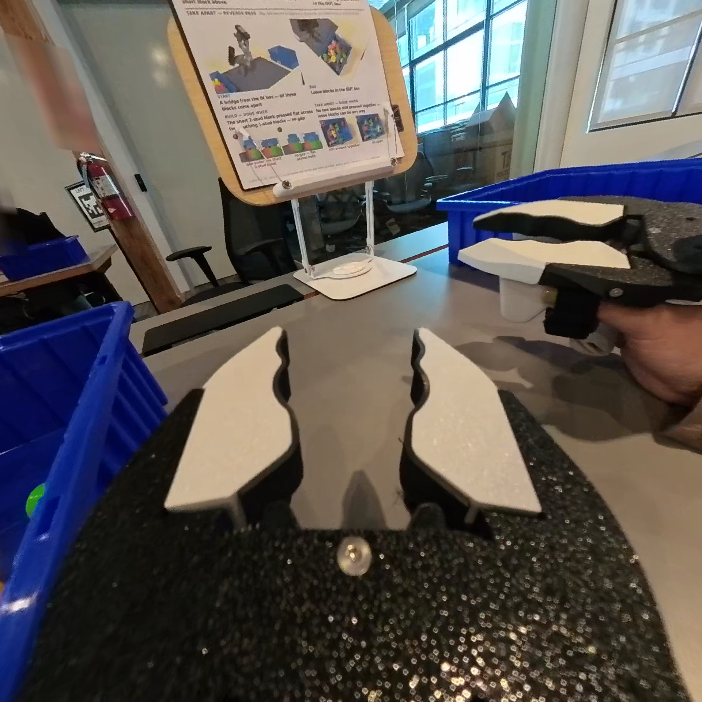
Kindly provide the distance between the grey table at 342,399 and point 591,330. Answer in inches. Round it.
8

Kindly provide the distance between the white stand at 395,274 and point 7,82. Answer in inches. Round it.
153

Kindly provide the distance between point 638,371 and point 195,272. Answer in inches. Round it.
158

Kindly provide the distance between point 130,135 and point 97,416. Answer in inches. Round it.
153

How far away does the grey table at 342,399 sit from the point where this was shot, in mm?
268

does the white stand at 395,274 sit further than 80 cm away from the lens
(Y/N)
N

